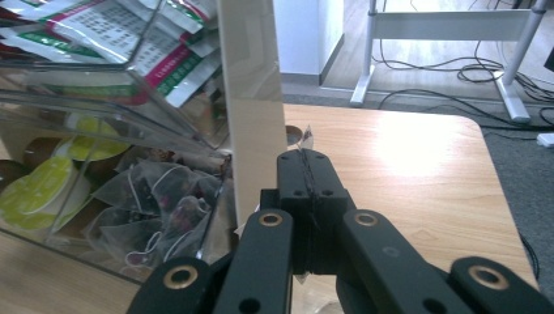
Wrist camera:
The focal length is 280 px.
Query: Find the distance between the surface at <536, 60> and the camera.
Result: 1741 millimetres
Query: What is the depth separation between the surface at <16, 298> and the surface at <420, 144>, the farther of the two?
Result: 100 millimetres
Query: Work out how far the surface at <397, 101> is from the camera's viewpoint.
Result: 1565 millimetres
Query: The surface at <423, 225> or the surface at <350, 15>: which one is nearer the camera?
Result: the surface at <423, 225>
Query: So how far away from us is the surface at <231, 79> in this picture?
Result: 165 millimetres
